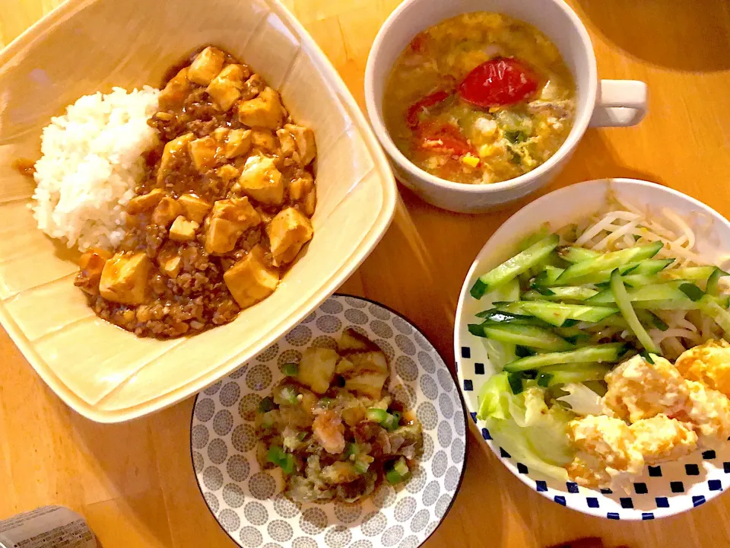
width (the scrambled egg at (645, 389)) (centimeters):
4.4
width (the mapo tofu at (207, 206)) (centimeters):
10.5
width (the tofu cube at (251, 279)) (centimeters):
2.9
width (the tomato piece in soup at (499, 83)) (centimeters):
2.7
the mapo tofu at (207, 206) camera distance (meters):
0.509
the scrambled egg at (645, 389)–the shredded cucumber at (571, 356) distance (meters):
0.043
